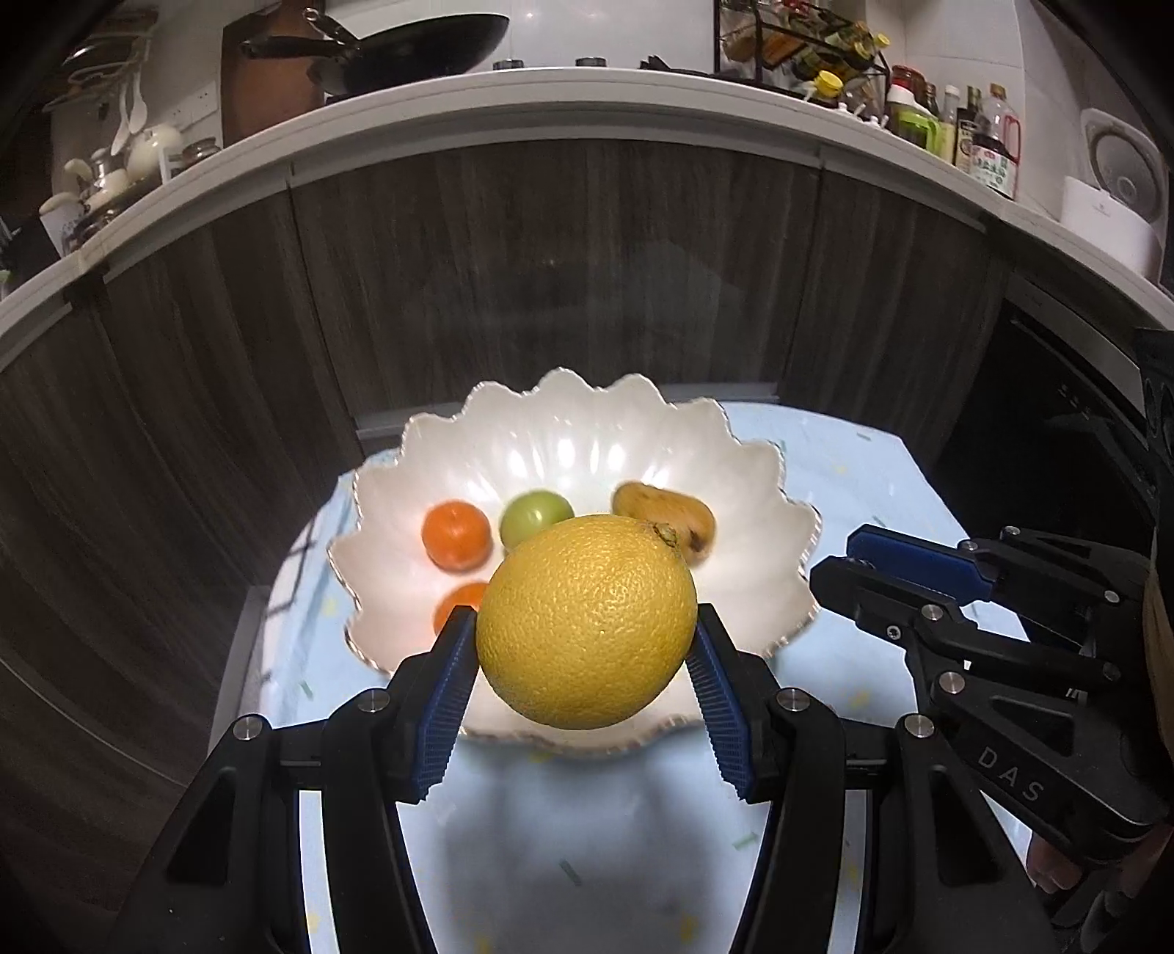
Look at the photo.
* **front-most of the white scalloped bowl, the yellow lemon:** The yellow lemon.
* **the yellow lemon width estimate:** 0.05 m.
